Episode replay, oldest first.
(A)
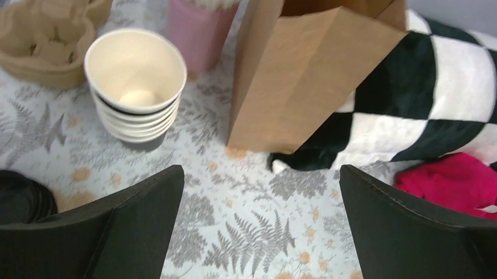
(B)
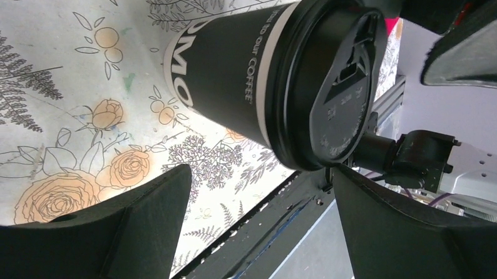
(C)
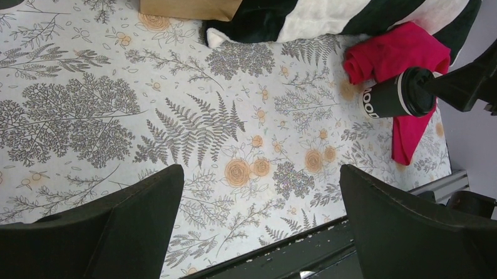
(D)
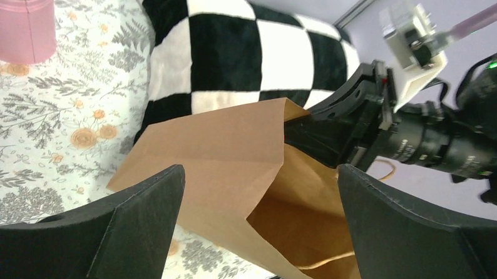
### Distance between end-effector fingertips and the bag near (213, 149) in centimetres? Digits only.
13.9

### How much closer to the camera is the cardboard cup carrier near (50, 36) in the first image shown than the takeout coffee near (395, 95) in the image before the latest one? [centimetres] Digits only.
8.8

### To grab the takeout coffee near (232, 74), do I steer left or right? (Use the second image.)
left

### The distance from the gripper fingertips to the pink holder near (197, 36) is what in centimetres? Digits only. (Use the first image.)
32.8

